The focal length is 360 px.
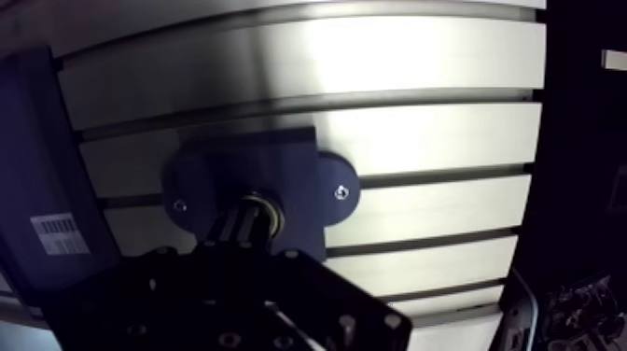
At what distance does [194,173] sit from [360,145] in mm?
92

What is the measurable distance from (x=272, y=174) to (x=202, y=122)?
0.175ft

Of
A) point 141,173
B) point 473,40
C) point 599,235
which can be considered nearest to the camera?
point 473,40

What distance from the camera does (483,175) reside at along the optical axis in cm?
21.1

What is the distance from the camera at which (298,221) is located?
192 millimetres

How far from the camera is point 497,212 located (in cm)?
22.0

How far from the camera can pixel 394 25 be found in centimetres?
16.9

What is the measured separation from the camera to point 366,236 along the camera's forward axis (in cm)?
22.8

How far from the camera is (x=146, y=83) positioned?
181 mm

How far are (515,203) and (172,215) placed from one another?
0.226 m

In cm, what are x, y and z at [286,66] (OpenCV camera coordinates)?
(-1.2, -6.2, 17.9)

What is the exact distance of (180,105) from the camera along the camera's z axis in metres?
0.187

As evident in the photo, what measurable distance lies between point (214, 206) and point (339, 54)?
104 millimetres

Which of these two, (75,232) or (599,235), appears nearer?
(75,232)

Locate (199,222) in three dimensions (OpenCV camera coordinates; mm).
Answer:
(-61, 21, 191)

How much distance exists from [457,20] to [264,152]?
4.94 inches

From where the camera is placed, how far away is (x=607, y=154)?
1.142 meters

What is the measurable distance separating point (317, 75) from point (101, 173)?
15.1cm

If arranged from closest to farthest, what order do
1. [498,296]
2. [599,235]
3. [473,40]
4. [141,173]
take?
[473,40], [141,173], [498,296], [599,235]

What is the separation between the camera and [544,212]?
47.35 inches

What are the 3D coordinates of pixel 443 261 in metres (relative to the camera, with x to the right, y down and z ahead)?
(0.095, 0.055, 0.239)

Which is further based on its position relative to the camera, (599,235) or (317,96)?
(599,235)

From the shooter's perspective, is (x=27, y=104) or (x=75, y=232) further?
(x=75, y=232)
